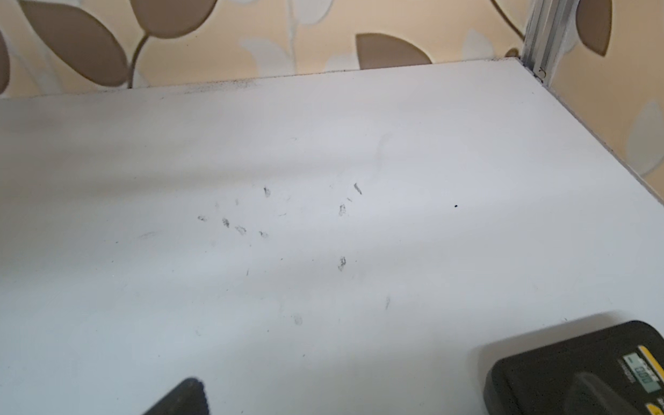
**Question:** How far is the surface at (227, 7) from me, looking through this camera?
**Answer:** 42.5 cm

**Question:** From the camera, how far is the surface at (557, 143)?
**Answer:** 33.7 cm

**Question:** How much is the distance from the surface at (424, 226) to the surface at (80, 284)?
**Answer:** 23.5 cm

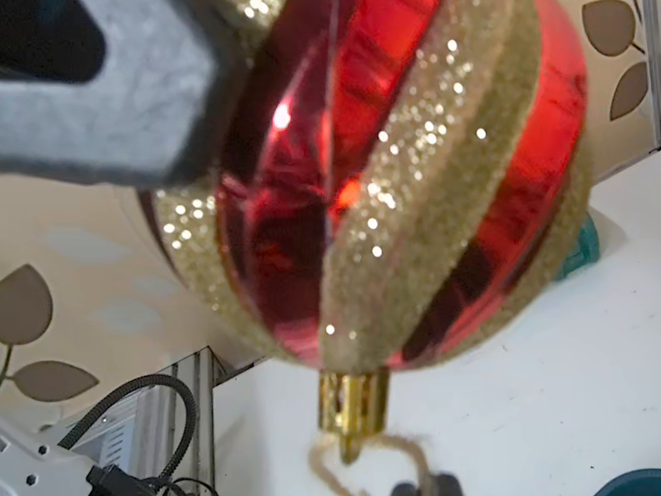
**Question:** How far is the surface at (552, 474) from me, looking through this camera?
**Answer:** 46.5 cm

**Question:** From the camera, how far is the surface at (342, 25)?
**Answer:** 6.0 cm

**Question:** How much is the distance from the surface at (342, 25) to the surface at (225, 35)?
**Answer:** 1.3 cm

